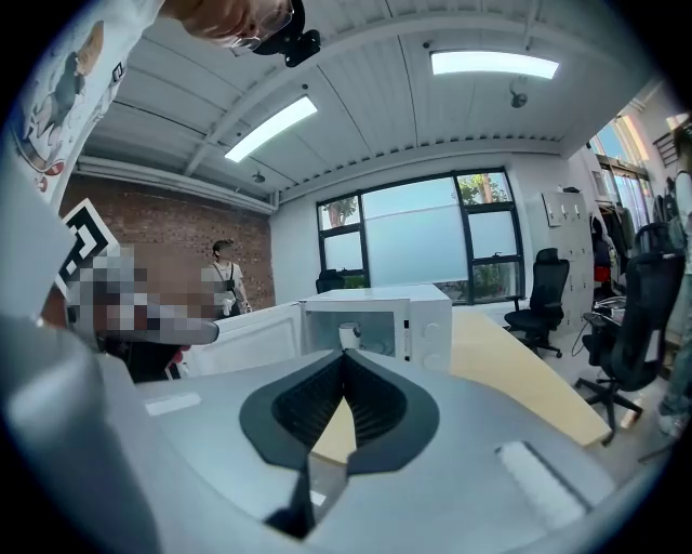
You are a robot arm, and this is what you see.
* **proximity winner the spot at (301,155) vs the spot at (266,344):** the spot at (266,344)
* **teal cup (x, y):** not found
